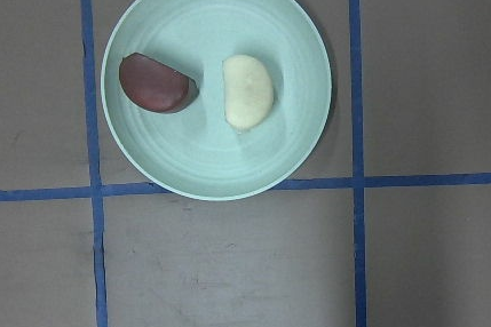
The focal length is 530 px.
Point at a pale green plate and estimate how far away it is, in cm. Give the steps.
Location: (203, 16)
Edge pixels: (101, 84), (330, 84)
Size in pixels = 330 − 101 = 229 px
Real size ≈ 19.9 cm
Distance = focal length × real size / size in pixels = 530 × 19.9 / 229 = 46.1 cm
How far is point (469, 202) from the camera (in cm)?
49.3
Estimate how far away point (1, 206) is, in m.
0.490
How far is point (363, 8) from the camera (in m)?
0.482
